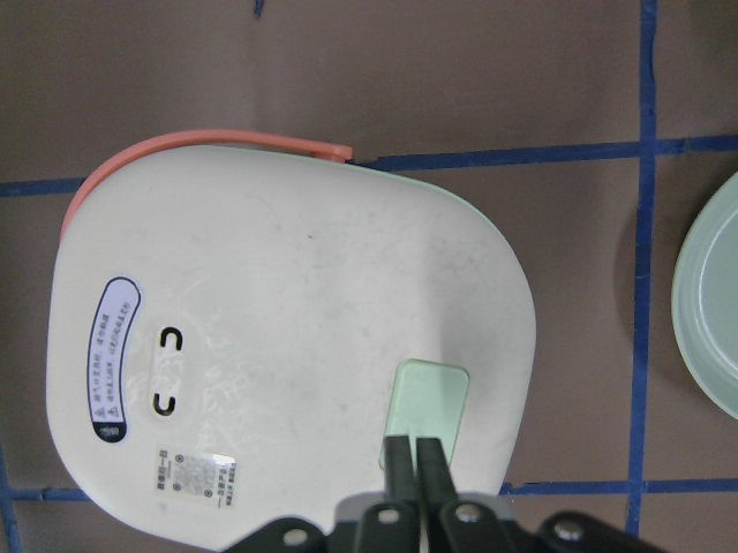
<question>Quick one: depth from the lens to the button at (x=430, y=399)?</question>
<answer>Roughly 18.9 cm.</answer>
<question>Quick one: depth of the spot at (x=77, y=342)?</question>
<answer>Roughly 19.5 cm.</answer>
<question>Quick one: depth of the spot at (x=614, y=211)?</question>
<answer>Roughly 35.3 cm.</answer>
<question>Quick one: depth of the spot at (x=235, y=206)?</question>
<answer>Roughly 18.5 cm.</answer>
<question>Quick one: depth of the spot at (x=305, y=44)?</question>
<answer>Roughly 34.9 cm.</answer>
